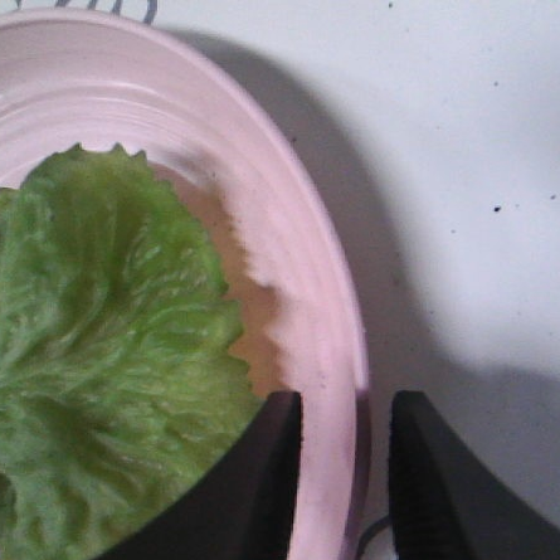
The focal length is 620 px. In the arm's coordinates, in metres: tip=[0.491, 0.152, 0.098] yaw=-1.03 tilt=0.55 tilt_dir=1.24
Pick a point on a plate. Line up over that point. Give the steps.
Plate: at (42, 82)
Spot straight below the gripper: (347, 437)
Error right in the image ≈ -0.100 m
Error up in the image ≈ 0.087 m
Image right, in the arm's axes = (cos(yaw), sin(yaw)) = (cos(-1.03), sin(-1.03)) = (0.515, -0.857)
Image up, in the arm's axes = (-sin(yaw), cos(yaw)) = (0.857, 0.515)
Move = error right × image right + error up × image up = -0.100 × (0.515, -0.857) + 0.087 × (0.857, 0.515) = (0.023, 0.131) m
Target = tip + move = (0.491, 0.152) + (0.023, 0.131) = (0.514, 0.283) m
Distance to move = √(0.023² + 0.131²) = 0.133 m
Already lined up (within 0.02 m)? 0.133 ≥ 0.02, so no
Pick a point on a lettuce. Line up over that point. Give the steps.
Lettuce: at (98, 390)
Spot straight below the gripper: (347, 437)
Error right in the image ≈ -0.065 m
Error up in the image ≈ 0.004 m
Image right, in the arm's axes = (cos(yaw), sin(yaw)) = (cos(-1.03), sin(-1.03)) = (0.515, -0.857)
Image up, in the arm's axes = (-sin(yaw), cos(yaw)) = (0.857, 0.515)
Move = error right × image right + error up × image up = -0.065 × (0.515, -0.857) + 0.004 × (0.857, 0.515) = (-0.030, 0.058) m
Target = tip + move = (0.491, 0.152) + (-0.030, 0.058) = (0.461, 0.210) m
Distance to move = √((-0.030)² + 0.058²) = 0.065 m
Already lined up (within 0.02 m)? 0.065 ≥ 0.02, so no
